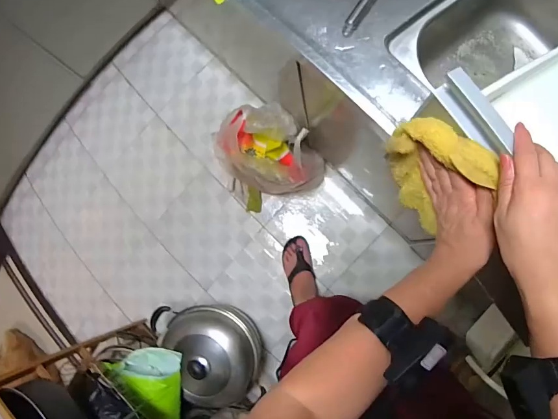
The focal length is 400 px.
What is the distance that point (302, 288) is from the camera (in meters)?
1.22

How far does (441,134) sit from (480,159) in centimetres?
4.7

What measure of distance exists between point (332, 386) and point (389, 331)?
7.5cm

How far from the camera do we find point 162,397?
3.126 ft

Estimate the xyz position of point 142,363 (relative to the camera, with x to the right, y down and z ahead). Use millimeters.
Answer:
(-408, 405, 1025)

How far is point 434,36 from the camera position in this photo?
0.66 metres

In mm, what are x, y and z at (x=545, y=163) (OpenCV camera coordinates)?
(228, -46, 292)

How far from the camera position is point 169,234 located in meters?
1.40

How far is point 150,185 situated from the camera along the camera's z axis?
55.80 inches

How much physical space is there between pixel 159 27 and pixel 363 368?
1576mm

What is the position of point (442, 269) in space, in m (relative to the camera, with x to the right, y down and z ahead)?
(0.159, 0.058, 0.365)

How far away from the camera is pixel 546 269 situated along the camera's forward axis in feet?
0.89

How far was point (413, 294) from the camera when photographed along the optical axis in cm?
36.3

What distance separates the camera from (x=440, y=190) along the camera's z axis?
0.41 metres

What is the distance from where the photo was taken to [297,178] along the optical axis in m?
1.08
